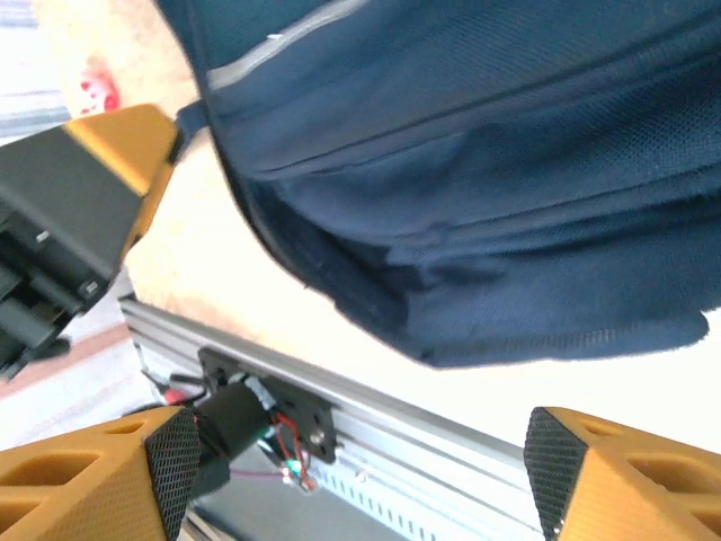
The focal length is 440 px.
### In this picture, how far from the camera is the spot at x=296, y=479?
46.2 centimetres

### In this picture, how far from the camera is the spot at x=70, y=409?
62.0 centimetres

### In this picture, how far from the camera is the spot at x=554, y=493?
8.2 centimetres

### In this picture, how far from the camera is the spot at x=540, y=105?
13.6 centimetres

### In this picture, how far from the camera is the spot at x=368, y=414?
35.1 centimetres

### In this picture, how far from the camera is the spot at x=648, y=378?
20.4 centimetres

